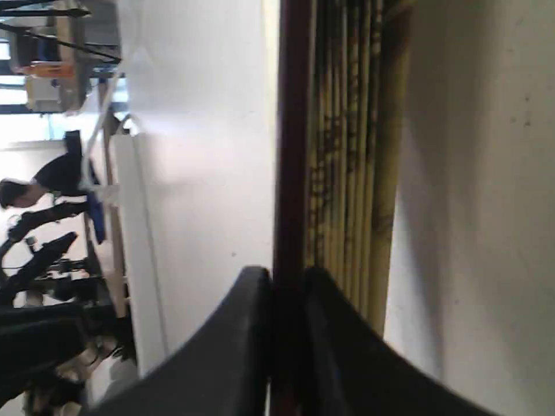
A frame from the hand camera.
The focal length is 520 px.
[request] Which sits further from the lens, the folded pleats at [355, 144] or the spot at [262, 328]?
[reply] the folded pleats at [355, 144]
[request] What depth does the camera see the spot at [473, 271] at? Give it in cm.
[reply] 15.3 centimetres
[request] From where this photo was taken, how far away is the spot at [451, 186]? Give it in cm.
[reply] 15.6 centimetres
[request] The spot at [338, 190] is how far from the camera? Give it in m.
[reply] 0.138 metres
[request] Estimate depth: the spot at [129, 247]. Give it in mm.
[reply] 750 millimetres
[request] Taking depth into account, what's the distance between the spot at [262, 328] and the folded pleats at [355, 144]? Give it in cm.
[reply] 6.3 centimetres
